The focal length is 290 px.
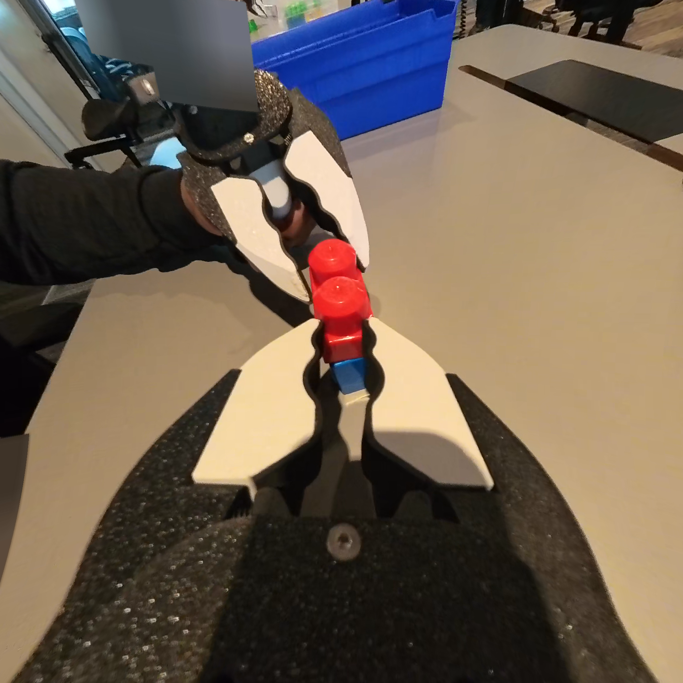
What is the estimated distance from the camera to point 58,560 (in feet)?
0.551

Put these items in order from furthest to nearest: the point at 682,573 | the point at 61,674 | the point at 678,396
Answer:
the point at 678,396, the point at 682,573, the point at 61,674

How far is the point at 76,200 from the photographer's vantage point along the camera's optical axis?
0.287 meters

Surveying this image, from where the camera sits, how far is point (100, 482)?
0.191 metres

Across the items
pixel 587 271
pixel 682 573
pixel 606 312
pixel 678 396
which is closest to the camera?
pixel 682 573

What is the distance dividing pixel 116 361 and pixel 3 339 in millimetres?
152

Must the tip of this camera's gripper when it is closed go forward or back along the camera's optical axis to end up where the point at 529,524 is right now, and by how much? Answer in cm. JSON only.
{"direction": "back", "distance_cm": 8.8}

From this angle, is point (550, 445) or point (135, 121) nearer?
point (550, 445)

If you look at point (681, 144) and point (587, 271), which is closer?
point (587, 271)

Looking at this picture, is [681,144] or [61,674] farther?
[681,144]

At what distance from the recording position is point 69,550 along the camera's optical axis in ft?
0.556

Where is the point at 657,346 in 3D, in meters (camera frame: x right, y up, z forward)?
(0.185, -0.003, 0.167)

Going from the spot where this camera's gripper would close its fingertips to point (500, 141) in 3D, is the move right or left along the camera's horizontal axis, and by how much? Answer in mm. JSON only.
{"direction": "right", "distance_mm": 185}

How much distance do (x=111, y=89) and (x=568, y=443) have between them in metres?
4.731

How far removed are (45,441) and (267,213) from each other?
242 millimetres

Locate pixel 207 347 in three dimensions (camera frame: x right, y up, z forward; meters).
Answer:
(-0.113, -0.005, 0.242)

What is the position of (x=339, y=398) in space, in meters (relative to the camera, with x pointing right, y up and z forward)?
(-0.001, -0.038, 0.191)

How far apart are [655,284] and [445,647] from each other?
0.851 feet

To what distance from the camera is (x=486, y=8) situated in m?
2.349

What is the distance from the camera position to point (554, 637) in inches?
1.54

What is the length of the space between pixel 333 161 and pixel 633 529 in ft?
0.782

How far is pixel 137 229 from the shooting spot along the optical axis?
292mm

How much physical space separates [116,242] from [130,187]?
0.060 meters

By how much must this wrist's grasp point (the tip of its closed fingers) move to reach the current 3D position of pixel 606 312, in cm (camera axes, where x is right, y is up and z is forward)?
(17.3, 0.8, 4.3)

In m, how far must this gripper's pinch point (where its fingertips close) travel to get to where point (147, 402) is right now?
0.178

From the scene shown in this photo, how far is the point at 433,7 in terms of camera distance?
0.375 m

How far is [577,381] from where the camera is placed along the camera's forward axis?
0.166 meters
